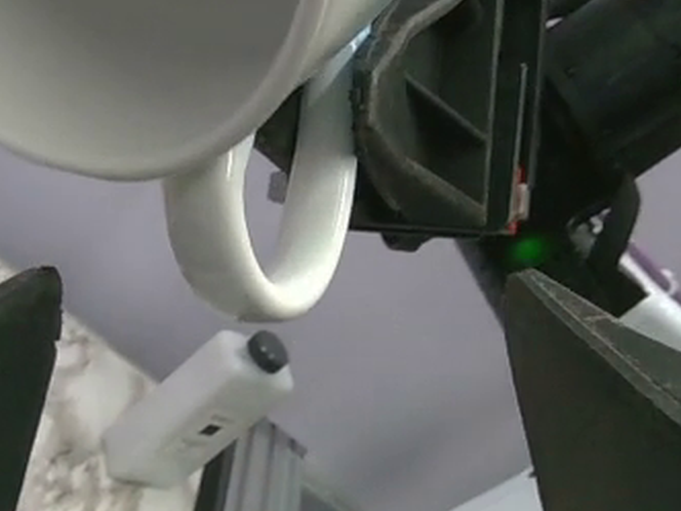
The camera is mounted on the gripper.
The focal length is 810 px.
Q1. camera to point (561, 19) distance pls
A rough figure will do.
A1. 13 inches

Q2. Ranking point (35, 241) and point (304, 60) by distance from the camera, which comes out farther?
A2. Point (35, 241)

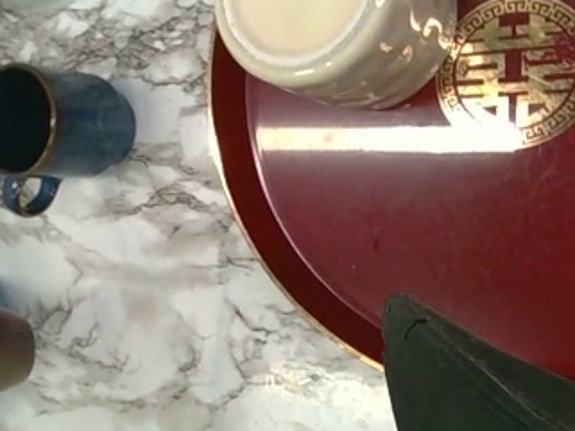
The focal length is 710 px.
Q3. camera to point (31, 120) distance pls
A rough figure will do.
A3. 16 inches

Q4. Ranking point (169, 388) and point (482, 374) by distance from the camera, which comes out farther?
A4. Point (169, 388)

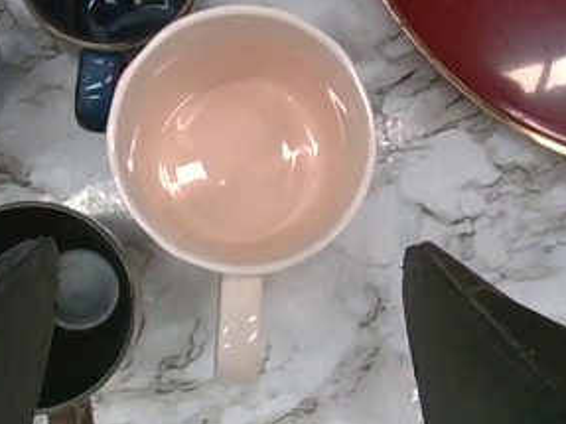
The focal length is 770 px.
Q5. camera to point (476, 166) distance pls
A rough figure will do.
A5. 14 inches

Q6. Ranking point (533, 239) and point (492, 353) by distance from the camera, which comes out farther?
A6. Point (533, 239)

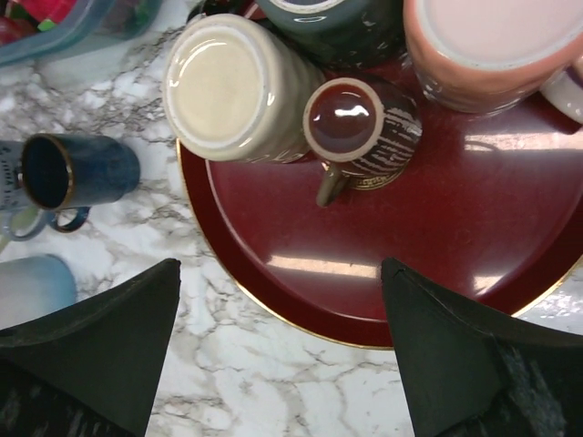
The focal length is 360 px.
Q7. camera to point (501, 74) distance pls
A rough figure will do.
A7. 6 inches

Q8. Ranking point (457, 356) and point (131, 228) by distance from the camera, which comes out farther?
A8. Point (131, 228)

